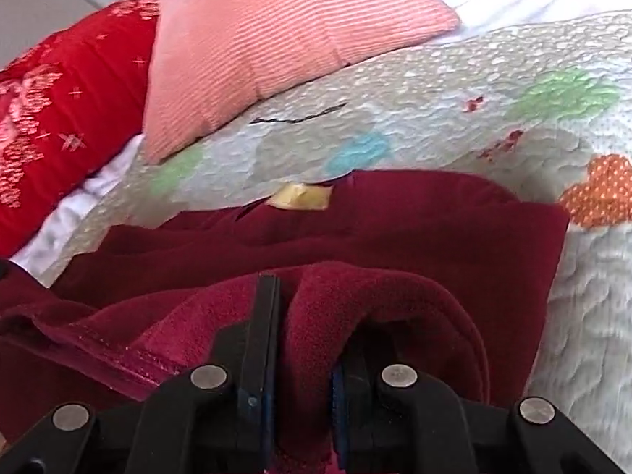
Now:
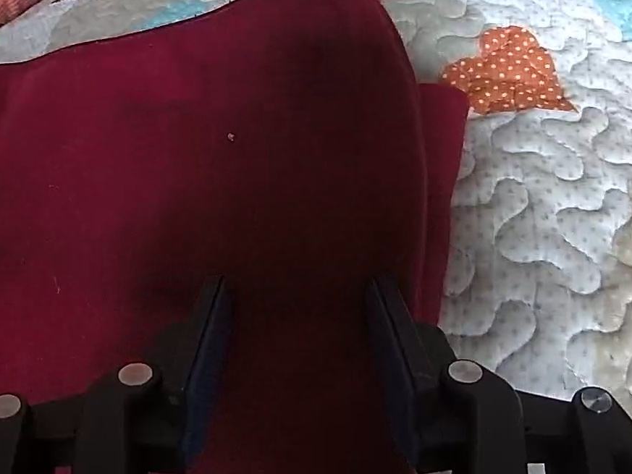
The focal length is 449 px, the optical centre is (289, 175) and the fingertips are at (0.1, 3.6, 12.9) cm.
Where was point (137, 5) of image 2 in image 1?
[329, 134]
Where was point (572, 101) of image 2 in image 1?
out of view
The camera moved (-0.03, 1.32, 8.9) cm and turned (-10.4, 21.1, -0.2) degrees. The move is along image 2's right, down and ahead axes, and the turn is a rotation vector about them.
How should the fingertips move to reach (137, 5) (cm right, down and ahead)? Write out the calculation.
Same point in image 1: (329, 134)
Lens distortion: too large to triangulate
Estimated depth ≈ 30.4 cm
Right of the camera ≈ -11.3 cm
Down from the camera ≈ -12.7 cm
Offset = (right, down, depth) − fingertips = (-11.3, -12.7, 30.4) − (0.1, 3.6, 12.9) = (-11.4, -16.3, 17.5) cm
If I closed now, would that point be between the fingertips? no
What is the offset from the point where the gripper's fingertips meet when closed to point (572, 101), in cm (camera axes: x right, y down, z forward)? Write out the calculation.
Same point in image 1: out of view, so can't triangulate
Estimated depth ≈ 16.7 cm
Right of the camera ≈ 12.5 cm
Down from the camera ≈ -3.3 cm
Offset = (right, down, depth) − fingertips = (12.5, -3.3, 16.7) − (0.1, 3.6, 12.9) = (12.4, -6.9, 3.8) cm
If I closed now, would that point be between the fingertips? no
